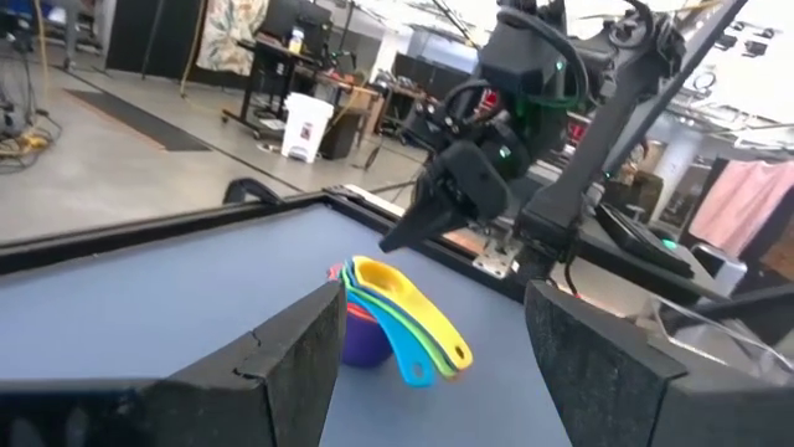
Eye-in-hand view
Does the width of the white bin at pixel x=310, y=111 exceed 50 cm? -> no
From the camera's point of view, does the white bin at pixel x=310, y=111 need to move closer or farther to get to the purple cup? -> closer
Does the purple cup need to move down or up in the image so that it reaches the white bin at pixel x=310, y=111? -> up
